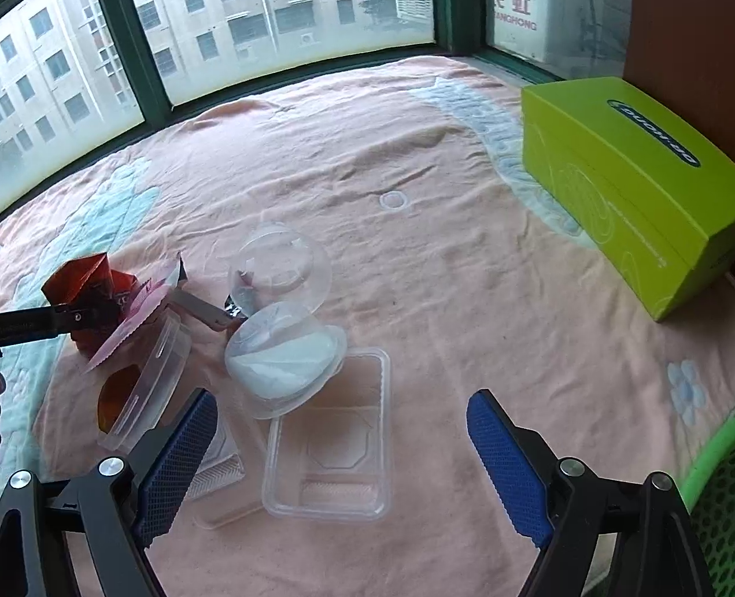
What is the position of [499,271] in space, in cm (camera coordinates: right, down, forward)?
(9.2, -1.8, 23.7)

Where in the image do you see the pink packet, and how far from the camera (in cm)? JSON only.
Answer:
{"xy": [136, 317], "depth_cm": 16.0}

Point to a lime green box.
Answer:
[639, 178]

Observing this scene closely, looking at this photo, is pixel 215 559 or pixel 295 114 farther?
pixel 295 114

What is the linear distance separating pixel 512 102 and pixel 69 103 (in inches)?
29.89

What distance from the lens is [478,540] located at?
136mm

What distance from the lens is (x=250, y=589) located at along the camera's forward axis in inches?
5.00

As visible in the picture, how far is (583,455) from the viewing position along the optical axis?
6.03 inches

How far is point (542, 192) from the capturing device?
11.43 inches

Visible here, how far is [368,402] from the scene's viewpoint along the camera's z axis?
0.623 feet

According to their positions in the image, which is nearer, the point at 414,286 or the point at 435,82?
the point at 414,286

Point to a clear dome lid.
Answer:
[280, 265]

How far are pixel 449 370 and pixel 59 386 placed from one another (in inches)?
11.94

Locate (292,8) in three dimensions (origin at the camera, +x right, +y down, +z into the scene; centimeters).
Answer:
(-12.4, -52.4, 47.5)

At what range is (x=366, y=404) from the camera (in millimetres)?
190

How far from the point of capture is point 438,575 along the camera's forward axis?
0.420 feet

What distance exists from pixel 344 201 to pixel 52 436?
1.047 ft

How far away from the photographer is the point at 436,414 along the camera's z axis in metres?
0.181

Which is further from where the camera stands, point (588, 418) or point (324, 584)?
point (588, 418)

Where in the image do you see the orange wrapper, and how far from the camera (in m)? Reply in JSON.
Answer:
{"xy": [82, 280], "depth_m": 0.186}

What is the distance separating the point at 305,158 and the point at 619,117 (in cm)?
31.0

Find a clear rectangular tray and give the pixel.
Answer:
[332,444]
